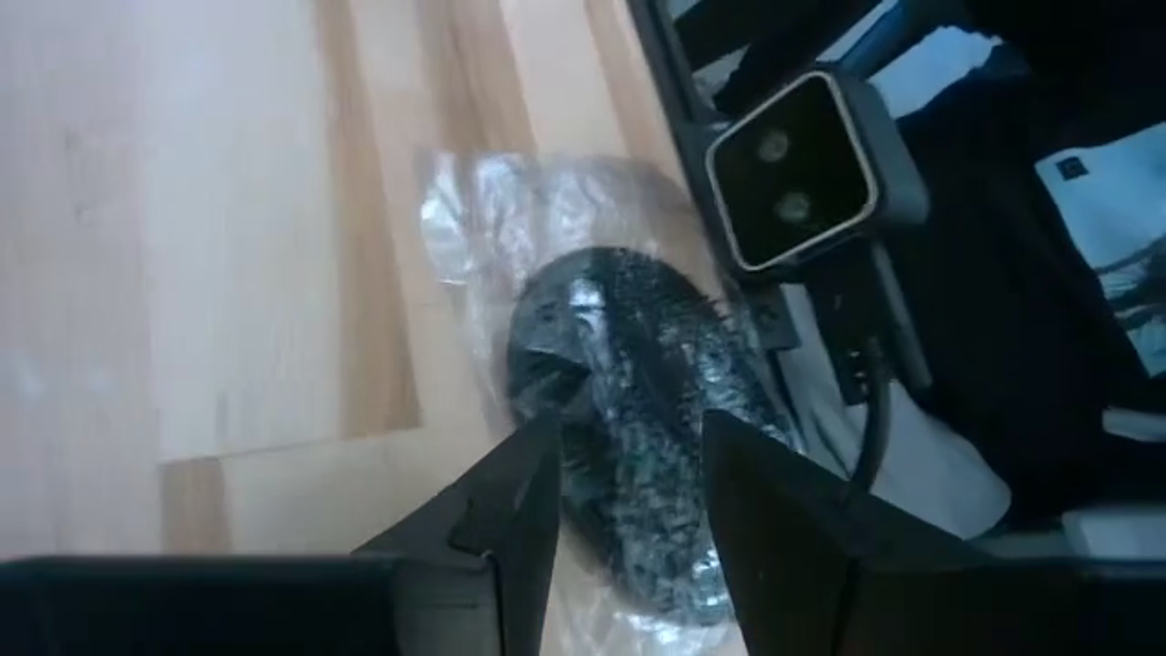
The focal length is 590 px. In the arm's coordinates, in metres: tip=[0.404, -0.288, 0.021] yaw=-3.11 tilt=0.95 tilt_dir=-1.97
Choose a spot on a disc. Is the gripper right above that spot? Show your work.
Disc: at (636, 410)
Spot straight below the gripper: (585, 463)
Gap right in the image ≈ 0.011 m
Gap up in the image ≈ 0.014 m
Image right, in the arm's axes = (cos(yaw), sin(yaw)) = (cos(-3.11), sin(-3.11)) = (-1.000, -0.032)
Image up, in the arm's axes = (-sin(yaw), cos(yaw)) = (0.032, -1.000)
Move = gap right × image right + gap up × image up = 0.011 × (-1.000, -0.032) + 0.014 × (0.032, -1.000) = (-0.011, -0.014) m
New position = tip + move = (0.404, -0.288) + (-0.011, -0.014) = (0.393, -0.302) m
Length of the move = √((-0.011)² + (-0.014)²) = 0.018 m
Lined up (within 0.02 m)? 0.018 < 0.02, so yes
